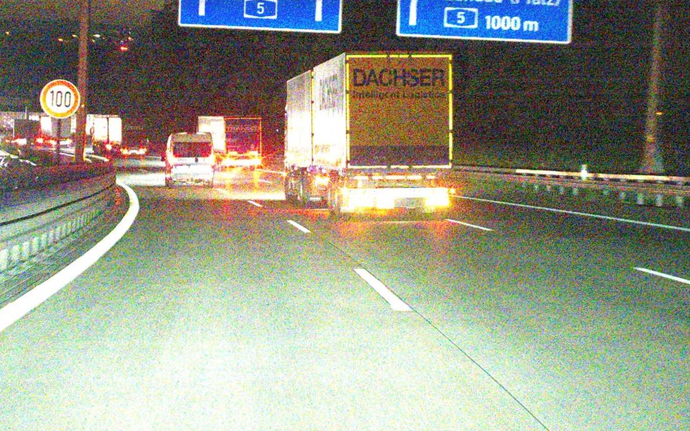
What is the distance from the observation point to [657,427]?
9.84 meters

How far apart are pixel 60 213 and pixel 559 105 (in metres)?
55.8

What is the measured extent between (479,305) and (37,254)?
9.83 meters

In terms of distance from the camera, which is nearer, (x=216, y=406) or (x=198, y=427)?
(x=198, y=427)

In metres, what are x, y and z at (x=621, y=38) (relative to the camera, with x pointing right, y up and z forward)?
(11.92, 7.58, 74.21)

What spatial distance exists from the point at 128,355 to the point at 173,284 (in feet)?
24.0

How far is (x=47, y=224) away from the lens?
24.7 meters

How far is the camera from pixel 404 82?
3907 cm

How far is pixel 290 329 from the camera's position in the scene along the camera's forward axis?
15.3m

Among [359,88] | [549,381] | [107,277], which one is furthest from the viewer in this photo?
[359,88]

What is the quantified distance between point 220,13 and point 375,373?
43252 mm

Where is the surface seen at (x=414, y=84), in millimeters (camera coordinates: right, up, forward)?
(1592, 2979, 39053)

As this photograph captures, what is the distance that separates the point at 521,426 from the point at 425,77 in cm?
2960

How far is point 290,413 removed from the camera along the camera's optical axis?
33.8ft

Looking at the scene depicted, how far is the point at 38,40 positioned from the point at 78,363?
20.4 m

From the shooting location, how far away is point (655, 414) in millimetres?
10216

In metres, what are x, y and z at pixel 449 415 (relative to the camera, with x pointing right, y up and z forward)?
(0.62, -1.18, 10.21)

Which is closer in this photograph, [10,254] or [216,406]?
[216,406]

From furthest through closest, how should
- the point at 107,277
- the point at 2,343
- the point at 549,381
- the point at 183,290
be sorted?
the point at 107,277, the point at 183,290, the point at 2,343, the point at 549,381

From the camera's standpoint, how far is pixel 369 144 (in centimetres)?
3874

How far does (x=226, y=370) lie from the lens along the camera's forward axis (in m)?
12.3

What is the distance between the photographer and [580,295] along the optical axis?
62.2 feet
